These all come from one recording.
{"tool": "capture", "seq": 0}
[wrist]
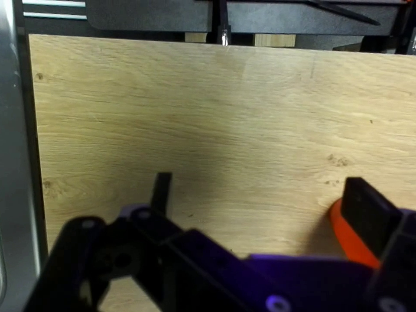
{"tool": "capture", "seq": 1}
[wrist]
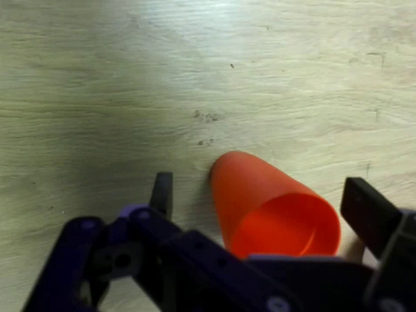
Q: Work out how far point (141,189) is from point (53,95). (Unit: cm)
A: 12.7 cm
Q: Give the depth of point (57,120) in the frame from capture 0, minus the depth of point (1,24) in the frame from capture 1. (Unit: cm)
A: 7.8 cm
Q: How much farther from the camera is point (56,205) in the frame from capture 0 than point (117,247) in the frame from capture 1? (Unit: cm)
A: 25.8 cm
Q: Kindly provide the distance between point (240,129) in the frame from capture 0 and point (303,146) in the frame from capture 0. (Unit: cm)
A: 7.6 cm
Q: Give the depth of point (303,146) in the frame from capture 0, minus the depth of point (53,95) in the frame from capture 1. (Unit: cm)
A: 8.1 cm
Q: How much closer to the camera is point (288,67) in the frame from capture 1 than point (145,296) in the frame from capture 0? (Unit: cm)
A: 8.7 cm
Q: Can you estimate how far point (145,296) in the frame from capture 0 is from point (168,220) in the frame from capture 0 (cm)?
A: 34.7 cm
